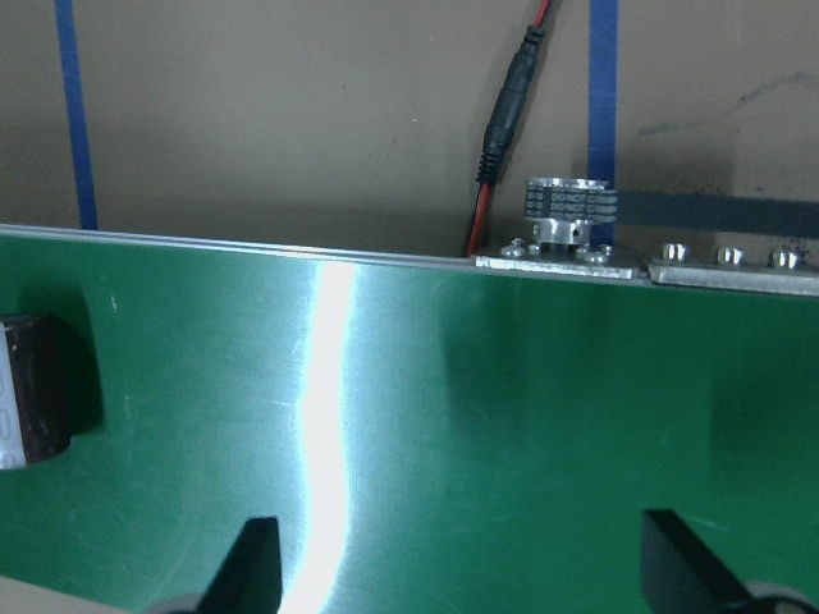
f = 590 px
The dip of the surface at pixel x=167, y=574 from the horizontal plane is 3 degrees.
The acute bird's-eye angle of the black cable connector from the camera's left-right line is 72 degrees.
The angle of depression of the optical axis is 71 degrees.
